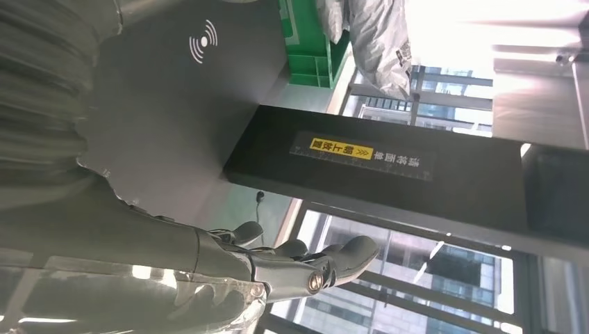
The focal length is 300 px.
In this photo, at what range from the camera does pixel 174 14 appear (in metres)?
0.306
